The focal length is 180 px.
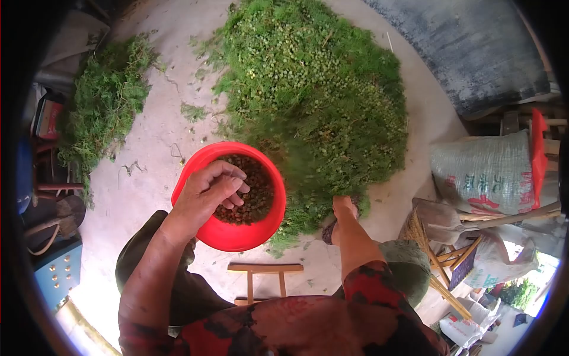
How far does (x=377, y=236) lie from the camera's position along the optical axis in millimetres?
789

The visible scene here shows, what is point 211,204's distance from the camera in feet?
0.71

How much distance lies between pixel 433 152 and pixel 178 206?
1124 millimetres

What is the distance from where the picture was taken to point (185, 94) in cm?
60.4

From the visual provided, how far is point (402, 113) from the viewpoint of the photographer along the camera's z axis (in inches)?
30.24

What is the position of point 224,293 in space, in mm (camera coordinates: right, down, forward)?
(-346, 574, 700)

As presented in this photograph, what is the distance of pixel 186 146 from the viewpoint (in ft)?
2.02

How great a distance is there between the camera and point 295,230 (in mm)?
693

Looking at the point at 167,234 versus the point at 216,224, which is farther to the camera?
the point at 216,224

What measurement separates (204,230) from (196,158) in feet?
0.75

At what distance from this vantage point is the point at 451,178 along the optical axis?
67.5cm

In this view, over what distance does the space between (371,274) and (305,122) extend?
51.8 cm

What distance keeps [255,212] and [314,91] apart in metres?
0.49

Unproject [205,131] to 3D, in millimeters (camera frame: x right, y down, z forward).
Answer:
(-345, -166, 626)

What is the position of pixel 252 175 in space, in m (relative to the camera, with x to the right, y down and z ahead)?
(-0.132, 0.002, 0.545)

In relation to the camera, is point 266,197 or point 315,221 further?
point 315,221

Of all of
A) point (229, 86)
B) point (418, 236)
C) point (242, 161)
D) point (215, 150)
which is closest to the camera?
point (215, 150)

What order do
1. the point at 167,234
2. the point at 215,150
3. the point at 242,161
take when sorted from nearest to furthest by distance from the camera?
the point at 167,234
the point at 215,150
the point at 242,161

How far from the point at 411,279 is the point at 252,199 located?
0.49 m

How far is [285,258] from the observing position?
2.365ft

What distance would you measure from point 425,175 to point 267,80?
3.071 feet

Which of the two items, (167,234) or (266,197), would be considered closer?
(167,234)

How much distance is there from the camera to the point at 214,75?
615 millimetres
